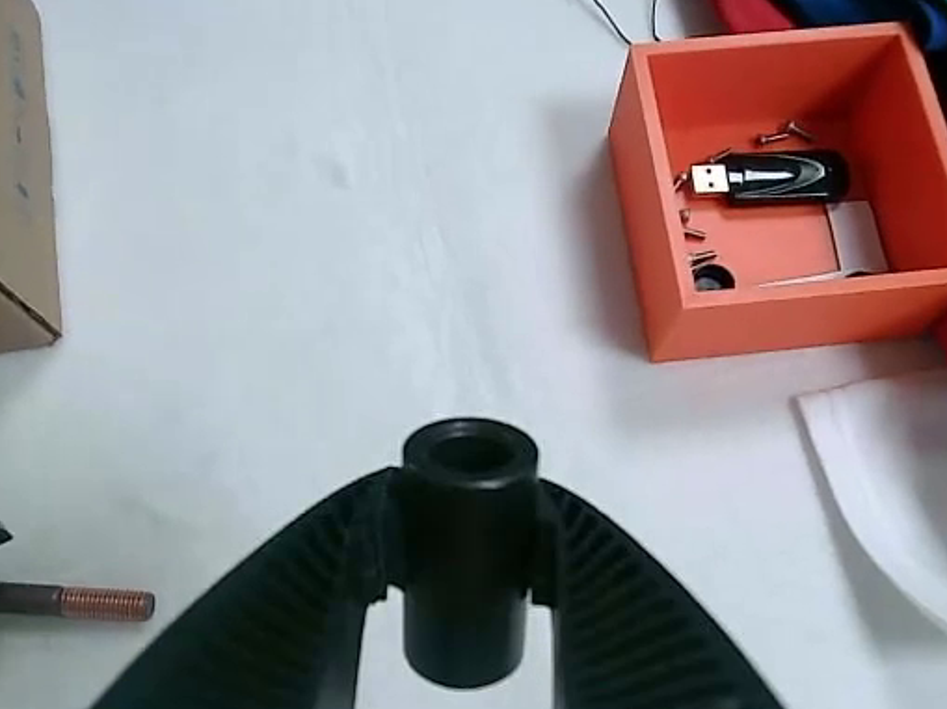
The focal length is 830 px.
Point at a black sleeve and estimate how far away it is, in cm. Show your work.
Position in the image: (466, 575)
Edge pixels: (468, 687), (474, 419)
Size in pixels = sqrt((474 - 468)^2 + (687 - 419)^2) = 268 px
Physical size ≈ 4.3 cm
Depth = focal length * physical size / size in pixels = 830 * 4.3 / 268 = 13.3 cm
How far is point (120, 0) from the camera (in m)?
0.352
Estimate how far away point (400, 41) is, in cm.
34.8
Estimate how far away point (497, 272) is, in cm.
31.6
